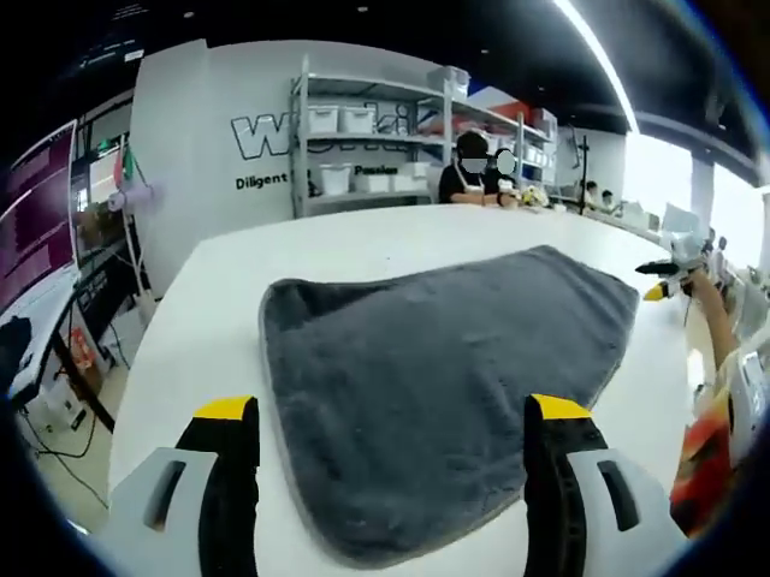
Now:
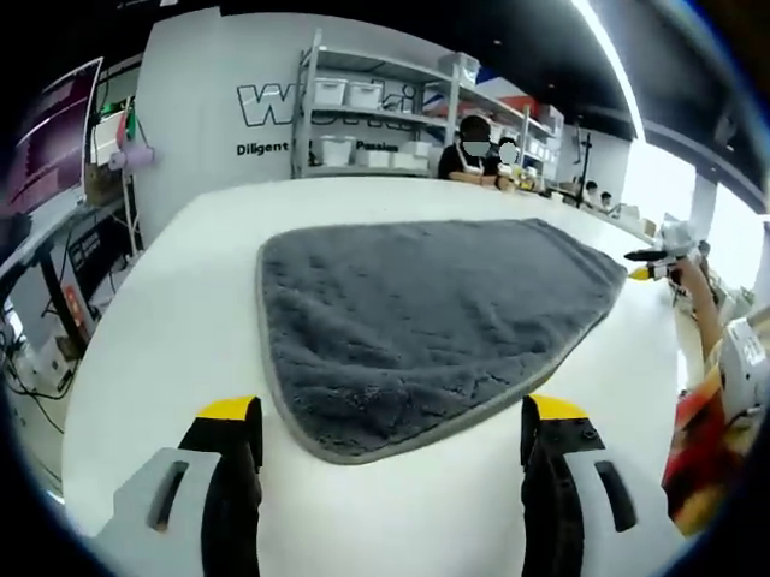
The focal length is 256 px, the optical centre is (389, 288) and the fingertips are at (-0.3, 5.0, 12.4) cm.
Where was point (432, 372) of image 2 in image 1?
[444, 483]
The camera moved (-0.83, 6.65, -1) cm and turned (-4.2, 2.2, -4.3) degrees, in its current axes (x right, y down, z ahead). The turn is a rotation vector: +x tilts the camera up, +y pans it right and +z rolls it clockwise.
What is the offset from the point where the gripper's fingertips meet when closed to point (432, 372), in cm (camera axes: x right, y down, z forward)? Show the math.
In image 1: (444, 483)
Lens distortion: too large to triangulate
Estimated depth ≈ 15.0 cm
Right of the camera ≈ 2.7 cm
Down from the camera ≈ 5.2 cm
Offset = (right, down, depth) - fingertips = (2.7, 5.2, 15.0) - (-0.3, 5.0, 12.4) = (3.0, 0.2, 2.6) cm
Between the fingers? no
